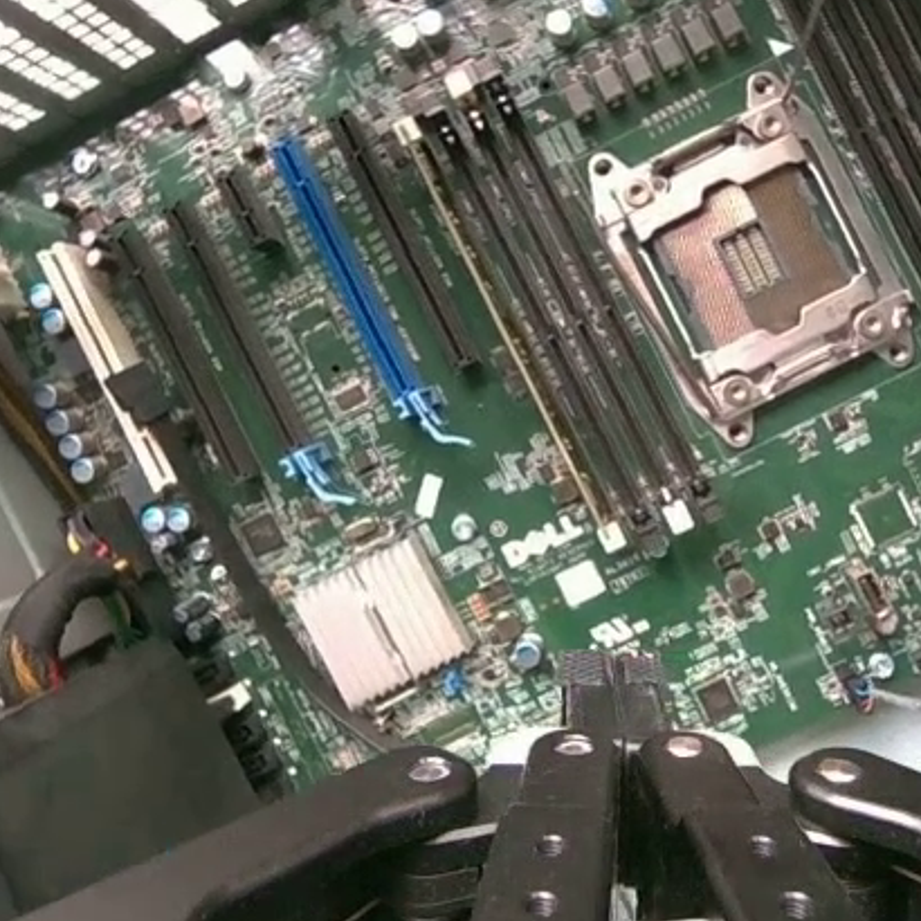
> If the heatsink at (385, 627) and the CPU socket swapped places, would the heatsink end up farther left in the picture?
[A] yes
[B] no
[B] no
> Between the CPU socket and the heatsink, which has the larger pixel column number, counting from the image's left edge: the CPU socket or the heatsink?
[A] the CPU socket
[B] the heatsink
[A] the CPU socket
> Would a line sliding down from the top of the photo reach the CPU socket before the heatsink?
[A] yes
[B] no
[A] yes
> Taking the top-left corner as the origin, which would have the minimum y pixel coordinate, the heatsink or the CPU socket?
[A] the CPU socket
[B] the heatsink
[A] the CPU socket
